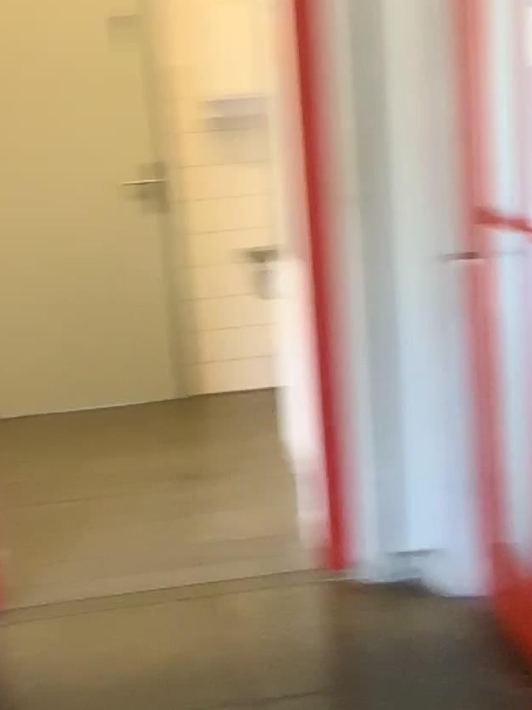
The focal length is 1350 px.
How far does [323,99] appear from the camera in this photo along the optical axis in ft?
12.3

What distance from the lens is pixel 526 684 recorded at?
3.25 metres

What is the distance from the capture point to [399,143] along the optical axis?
3.68 meters

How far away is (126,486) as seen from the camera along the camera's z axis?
16.4 ft

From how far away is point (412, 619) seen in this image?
3696 millimetres

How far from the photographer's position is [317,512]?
4108mm

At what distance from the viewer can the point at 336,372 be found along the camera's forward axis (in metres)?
3.90

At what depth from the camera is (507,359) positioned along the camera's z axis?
11.3 ft
